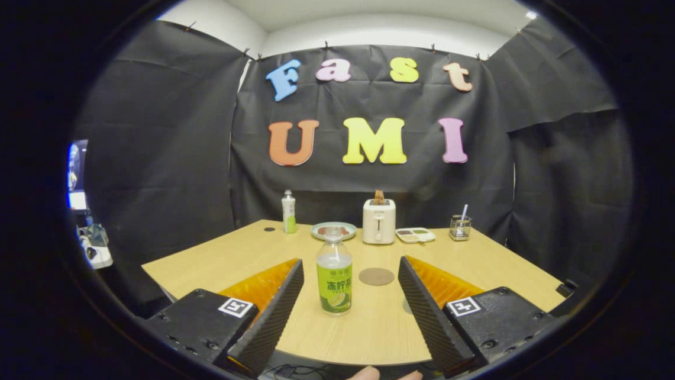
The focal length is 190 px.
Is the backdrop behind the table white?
No, it is black.
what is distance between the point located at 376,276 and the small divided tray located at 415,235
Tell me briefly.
Roughly 35.2 cm in a straight line.
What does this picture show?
A fisheye view shows a two-jawed gripper facing a wooden table with bottles, a white toaster and other items, in front of black curtains with colourful letters.
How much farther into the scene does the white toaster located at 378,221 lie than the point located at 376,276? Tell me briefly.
Roughly 22.6 cm farther from the camera.
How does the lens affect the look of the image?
It gives a wide fisheye view with dark, rounded edges.
